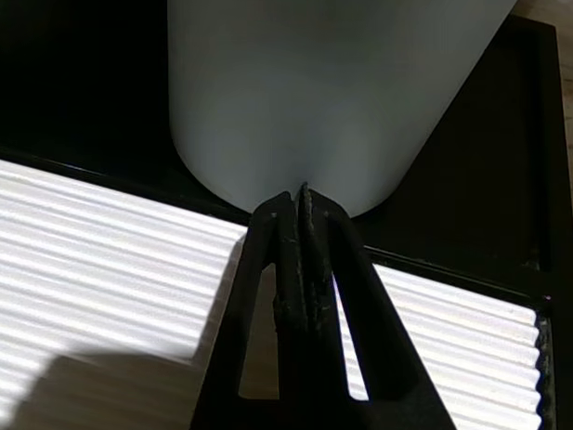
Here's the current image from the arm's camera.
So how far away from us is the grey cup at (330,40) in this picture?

About 9.8 centimeters.

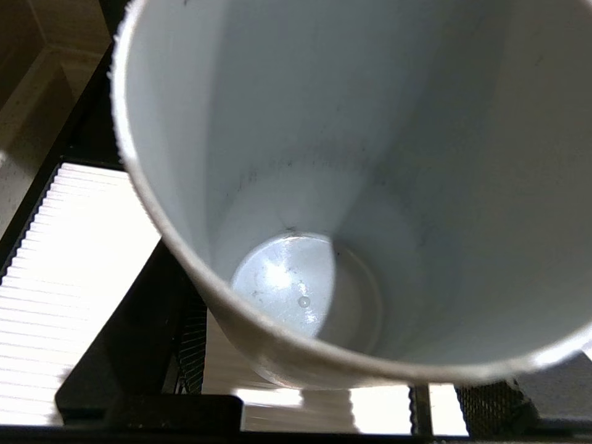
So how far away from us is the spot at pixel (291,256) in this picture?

About 14.9 centimeters.

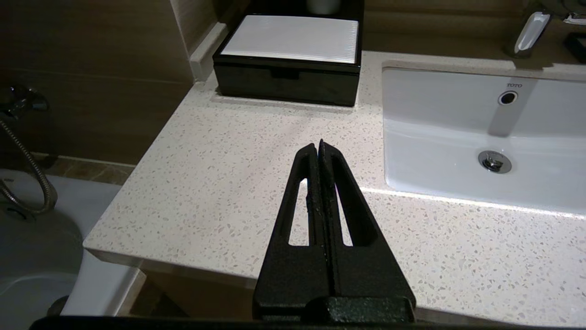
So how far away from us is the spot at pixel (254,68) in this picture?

About 42.5 centimeters.

